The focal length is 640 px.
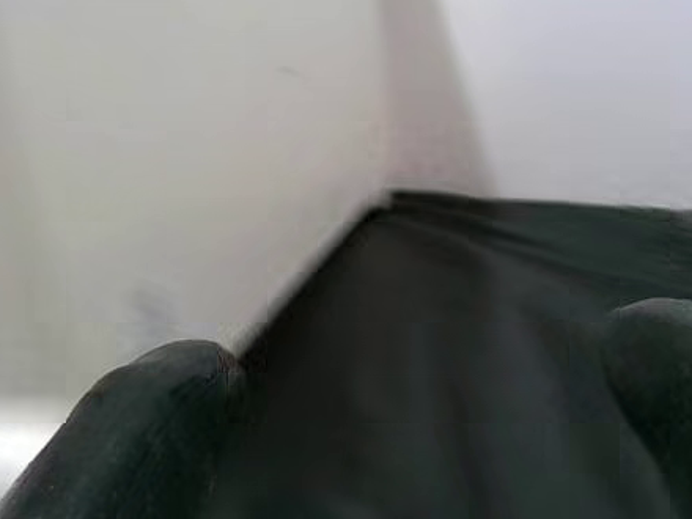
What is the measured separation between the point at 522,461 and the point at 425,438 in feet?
0.117

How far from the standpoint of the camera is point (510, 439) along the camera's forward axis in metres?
0.229

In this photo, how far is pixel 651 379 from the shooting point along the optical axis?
8.3cm

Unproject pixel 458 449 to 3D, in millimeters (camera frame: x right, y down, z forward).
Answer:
(40, 68, 222)

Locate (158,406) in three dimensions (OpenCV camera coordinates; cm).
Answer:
(-2.2, 1.8, 7.5)

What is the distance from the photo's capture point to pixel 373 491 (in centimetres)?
19.8

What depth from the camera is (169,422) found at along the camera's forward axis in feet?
0.246

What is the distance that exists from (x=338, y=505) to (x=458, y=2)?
517 mm

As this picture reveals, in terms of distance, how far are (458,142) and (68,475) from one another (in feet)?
1.937

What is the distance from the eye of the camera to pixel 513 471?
0.210 meters

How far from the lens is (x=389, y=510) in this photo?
7.44 inches

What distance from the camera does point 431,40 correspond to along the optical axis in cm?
60.5

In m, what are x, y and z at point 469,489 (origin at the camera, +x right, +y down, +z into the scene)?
(0.040, 0.074, 0.199)

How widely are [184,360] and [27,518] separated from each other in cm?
3.0

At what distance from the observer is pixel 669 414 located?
0.259 feet

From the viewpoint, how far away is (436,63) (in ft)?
1.997
